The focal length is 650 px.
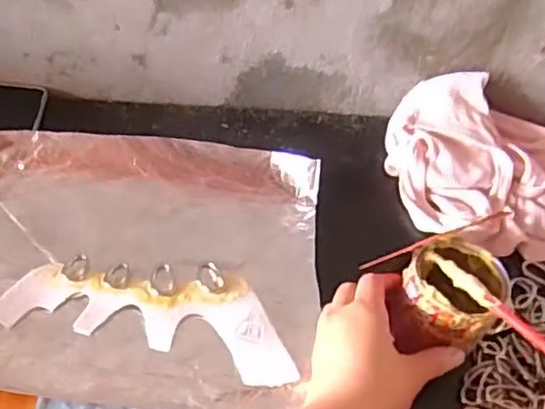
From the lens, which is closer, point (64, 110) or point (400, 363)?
point (400, 363)

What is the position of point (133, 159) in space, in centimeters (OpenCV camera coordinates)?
(-12.1, -3.9, 55.3)

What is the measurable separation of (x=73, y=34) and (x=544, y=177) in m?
0.439

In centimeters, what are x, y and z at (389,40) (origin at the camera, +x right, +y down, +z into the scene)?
(10.6, -15.0, 60.9)

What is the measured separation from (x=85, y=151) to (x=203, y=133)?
0.386ft

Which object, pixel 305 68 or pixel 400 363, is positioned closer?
pixel 400 363

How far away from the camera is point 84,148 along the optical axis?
547mm

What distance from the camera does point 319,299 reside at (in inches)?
19.67

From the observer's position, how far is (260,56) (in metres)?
0.612

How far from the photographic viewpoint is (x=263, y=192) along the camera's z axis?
0.563 m

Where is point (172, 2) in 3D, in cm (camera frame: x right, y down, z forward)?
(-8.8, -17.7, 56.3)

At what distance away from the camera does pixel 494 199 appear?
588mm

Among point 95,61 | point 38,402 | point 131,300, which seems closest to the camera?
point 38,402

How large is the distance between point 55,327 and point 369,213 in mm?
281

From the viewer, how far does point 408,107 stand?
629 millimetres

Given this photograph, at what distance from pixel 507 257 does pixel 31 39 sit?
18.17 inches

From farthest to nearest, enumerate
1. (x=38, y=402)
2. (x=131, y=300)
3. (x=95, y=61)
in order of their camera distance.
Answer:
(x=95, y=61)
(x=131, y=300)
(x=38, y=402)

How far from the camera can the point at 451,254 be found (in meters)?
0.484

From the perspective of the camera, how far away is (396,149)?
1.995 feet

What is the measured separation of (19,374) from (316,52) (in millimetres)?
385

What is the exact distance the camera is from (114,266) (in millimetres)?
498

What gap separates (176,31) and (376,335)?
0.330m
